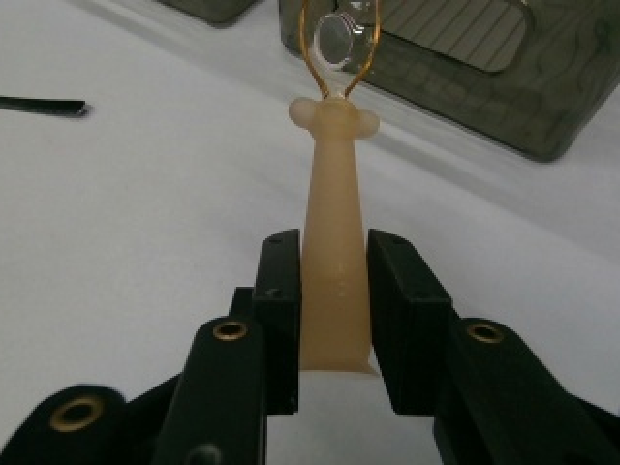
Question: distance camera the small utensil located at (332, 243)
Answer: ~9.2cm.

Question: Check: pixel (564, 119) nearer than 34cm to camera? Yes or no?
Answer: Yes.

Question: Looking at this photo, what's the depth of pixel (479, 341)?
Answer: ~6.7cm.

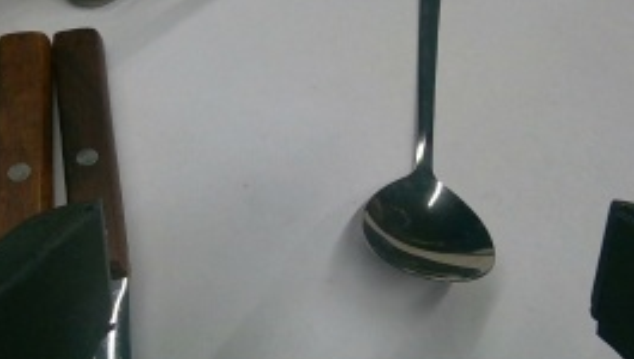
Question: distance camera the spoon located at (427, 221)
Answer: ~14.8cm.

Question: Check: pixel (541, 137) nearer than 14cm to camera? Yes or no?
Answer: No.

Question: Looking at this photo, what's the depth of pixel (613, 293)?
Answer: ~8.6cm.

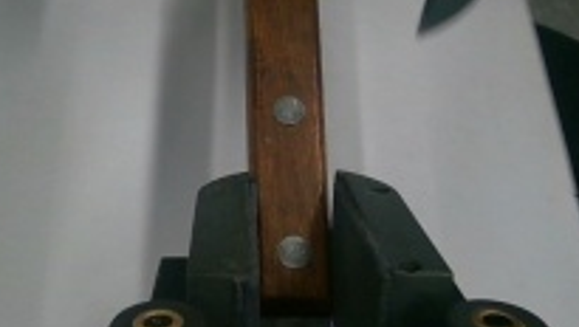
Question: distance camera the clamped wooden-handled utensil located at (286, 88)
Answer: ~11.0cm.

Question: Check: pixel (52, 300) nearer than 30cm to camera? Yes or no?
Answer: Yes.

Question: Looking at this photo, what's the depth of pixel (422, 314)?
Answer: ~7.4cm.

